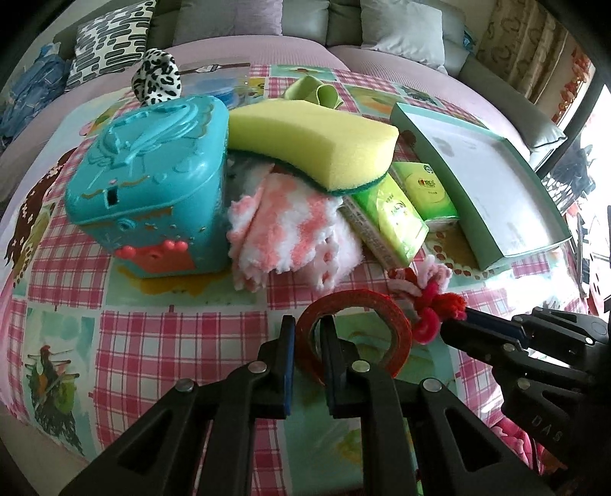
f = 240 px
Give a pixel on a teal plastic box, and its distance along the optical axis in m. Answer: (152, 179), 0.065 m
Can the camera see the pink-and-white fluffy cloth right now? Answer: yes
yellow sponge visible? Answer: yes
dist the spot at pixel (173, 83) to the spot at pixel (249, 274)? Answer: roughly 0.126 m
